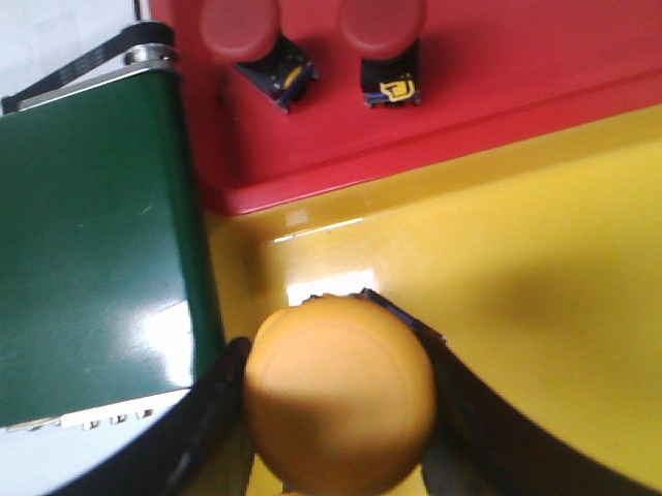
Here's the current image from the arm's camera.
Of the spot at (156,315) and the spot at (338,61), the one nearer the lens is the spot at (156,315).
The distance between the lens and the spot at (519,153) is 25.4 cm.
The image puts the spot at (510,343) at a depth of 26.6 cm.
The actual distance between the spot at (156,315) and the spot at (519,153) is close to 19.1 cm.
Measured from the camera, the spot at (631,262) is 25.9 cm away.
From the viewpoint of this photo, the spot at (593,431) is 25.5 cm away.
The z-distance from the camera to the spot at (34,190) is 25.1 cm.
